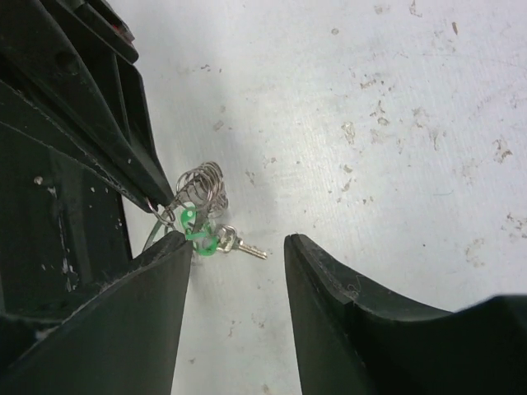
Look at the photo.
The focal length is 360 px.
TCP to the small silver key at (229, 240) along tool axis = 9.9 cm
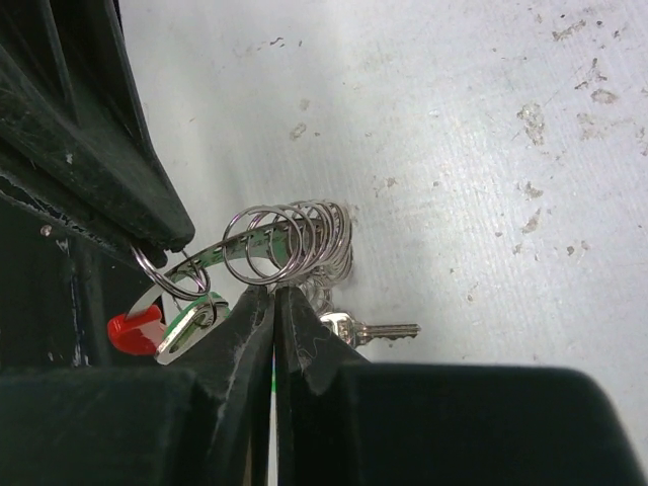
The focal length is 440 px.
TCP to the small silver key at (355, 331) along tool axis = 3.1 cm
